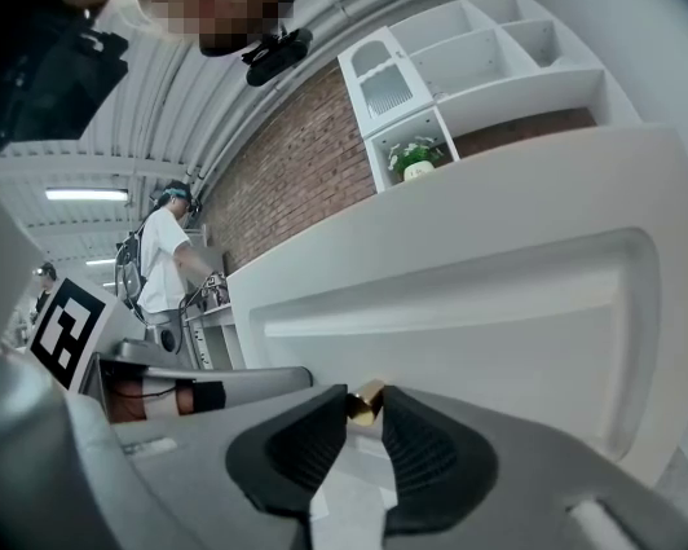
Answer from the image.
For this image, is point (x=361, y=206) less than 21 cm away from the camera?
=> Yes
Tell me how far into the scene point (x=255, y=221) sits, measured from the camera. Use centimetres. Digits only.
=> 173.6
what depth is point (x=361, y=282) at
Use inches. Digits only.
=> 4.1
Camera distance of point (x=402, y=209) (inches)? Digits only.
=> 3.6
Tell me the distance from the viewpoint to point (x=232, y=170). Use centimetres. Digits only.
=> 206.1
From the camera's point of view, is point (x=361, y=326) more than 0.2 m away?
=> No
